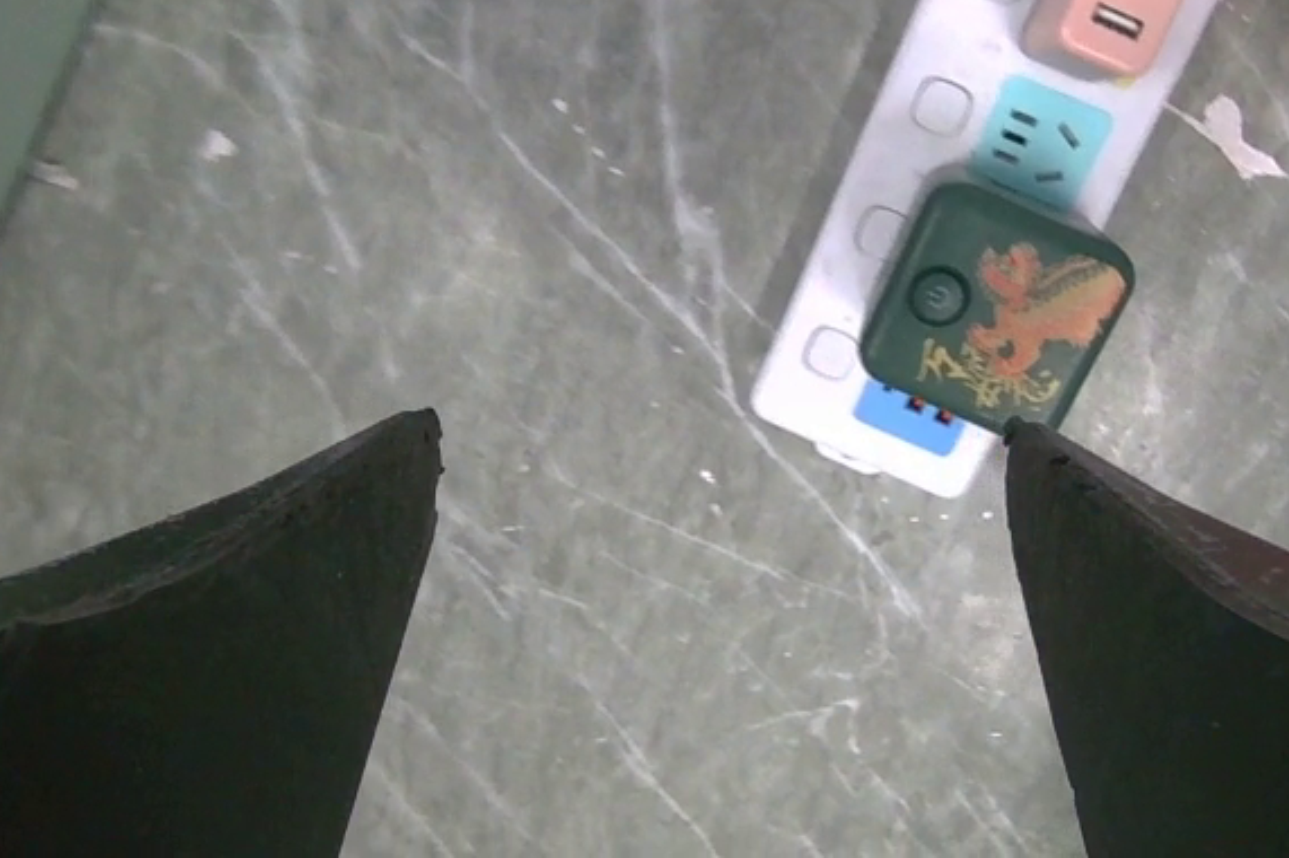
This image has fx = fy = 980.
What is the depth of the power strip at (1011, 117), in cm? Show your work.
True span ≈ 7.8 cm
Endpoints: (890, 65), (1130, 169)
Span in the image = √((1130 − 890)² + (169 − 65)²) = 262 px
Distance = focal length × true span ÷ span in the image = 980 × 7.8 ÷ 262 = 29.2 cm
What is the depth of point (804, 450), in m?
0.356
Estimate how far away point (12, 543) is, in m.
0.421
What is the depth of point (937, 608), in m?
0.362
